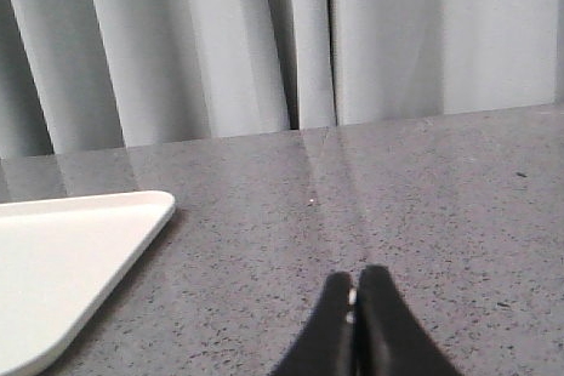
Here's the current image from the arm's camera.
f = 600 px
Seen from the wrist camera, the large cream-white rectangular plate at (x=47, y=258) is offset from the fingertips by 8.4 inches left.
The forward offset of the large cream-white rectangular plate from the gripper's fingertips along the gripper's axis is 10.3 inches.
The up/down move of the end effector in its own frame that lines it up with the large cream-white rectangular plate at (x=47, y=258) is 5.6 inches down.
